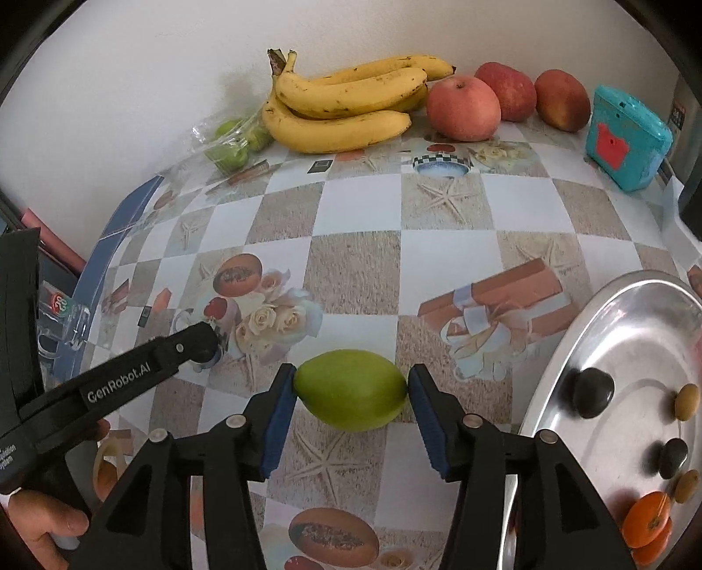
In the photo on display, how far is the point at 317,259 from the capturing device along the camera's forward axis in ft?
0.617

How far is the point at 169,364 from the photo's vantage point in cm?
13.2

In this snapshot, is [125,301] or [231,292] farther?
[125,301]

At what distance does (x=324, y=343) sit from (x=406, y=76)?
0.245 metres

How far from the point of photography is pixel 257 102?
307 millimetres

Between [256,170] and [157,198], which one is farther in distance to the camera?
[157,198]

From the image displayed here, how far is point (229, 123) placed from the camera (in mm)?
316

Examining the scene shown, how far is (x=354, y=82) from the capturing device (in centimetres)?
19.3

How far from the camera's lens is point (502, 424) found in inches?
4.42

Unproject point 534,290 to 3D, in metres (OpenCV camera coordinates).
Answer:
(0.111, -0.006, 0.135)

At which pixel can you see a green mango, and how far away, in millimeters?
(351, 390), 102 millimeters

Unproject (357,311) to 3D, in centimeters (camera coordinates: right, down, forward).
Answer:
(0.5, 0.6, 16.4)

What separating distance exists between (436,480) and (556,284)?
0.134 metres

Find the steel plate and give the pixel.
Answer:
(614, 316)

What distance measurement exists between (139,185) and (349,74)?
57.4cm

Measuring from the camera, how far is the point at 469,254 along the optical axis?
0.157 metres

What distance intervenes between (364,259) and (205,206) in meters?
0.218

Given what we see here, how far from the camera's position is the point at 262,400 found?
8.8 centimetres
